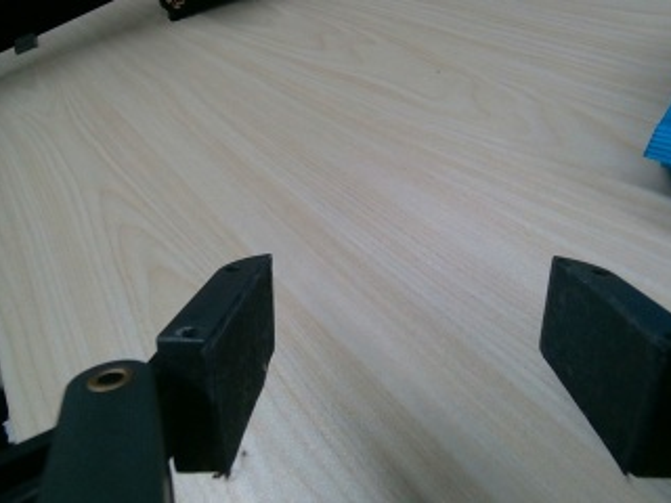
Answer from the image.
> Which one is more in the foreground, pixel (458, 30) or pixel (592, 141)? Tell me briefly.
Should be pixel (592, 141).
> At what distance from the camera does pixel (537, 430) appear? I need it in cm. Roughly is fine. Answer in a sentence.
The depth is 12 cm.
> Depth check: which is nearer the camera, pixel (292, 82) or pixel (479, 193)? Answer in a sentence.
Pixel (479, 193) is in front.
